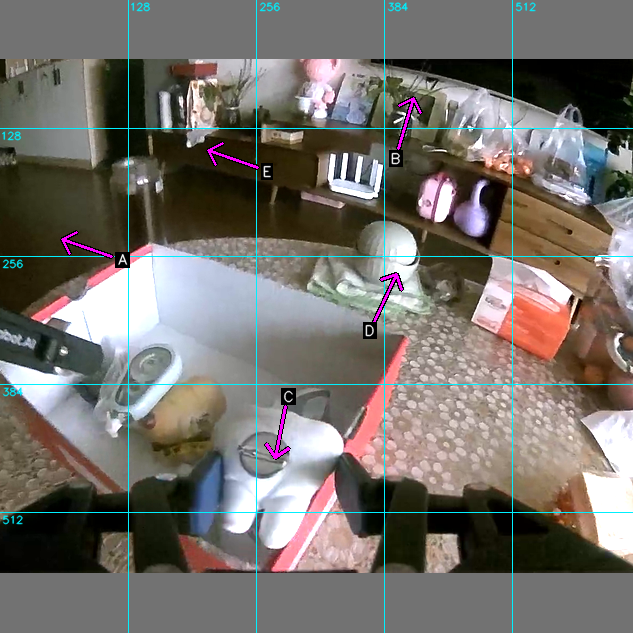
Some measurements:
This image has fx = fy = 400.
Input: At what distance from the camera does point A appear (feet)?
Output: From where the picture was taken, point A is about 5.6ft away.
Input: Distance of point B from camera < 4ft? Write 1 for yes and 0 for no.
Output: 0
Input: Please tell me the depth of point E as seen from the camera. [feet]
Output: The estimated depth of point E from the camera is 6.6ft.
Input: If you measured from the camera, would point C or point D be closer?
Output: Depth-wise, of point C and point D, the nearer is point C.
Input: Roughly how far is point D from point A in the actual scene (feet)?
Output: The 3D distance between point D and point A comes to 6.1ft.
